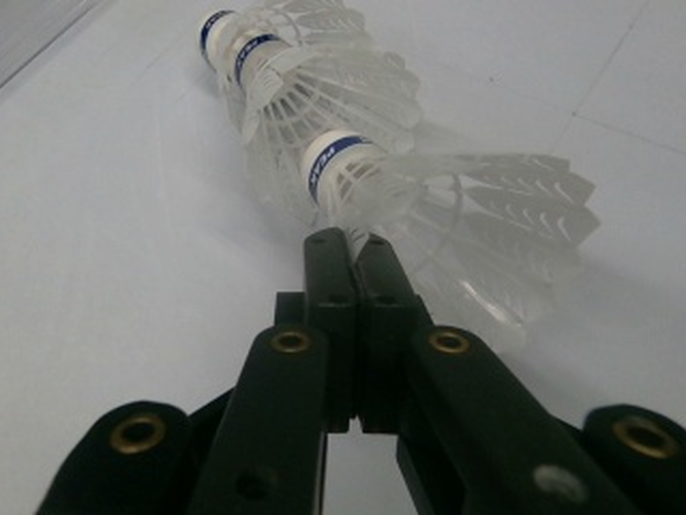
The point at (232, 421) — depth, in mm? 57
Which is closer to where the photo was taken from, the point at (176, 142) or the point at (376, 477)? point at (376, 477)
please estimate depth for the point at (404, 312)
I need it in mm. 81
Distance of the point at (56, 144) from the lens, in mm? 207
